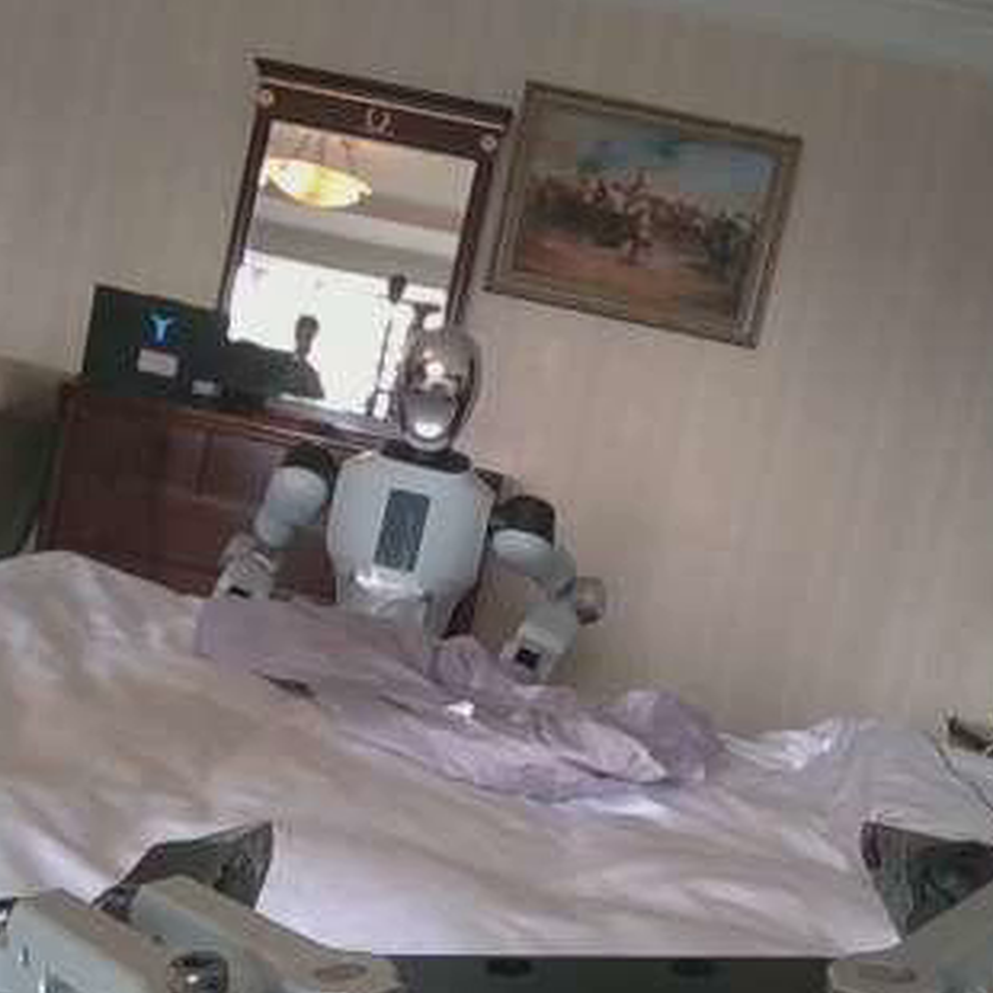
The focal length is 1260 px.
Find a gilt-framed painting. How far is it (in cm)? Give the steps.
Position in the image: (642, 213)
Opposite edges: (506, 184), (775, 242)
Size in pixels = √((775 − 506)² + (242 − 184)²) = 275 px
True size ≈ 79.4 cm
Depth = focal length × true size / size in pixels = 1260 × 79.4 / 275 = 363.8 cm
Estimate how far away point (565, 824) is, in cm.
106.1
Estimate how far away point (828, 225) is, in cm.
360.4
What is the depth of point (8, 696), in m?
1.037
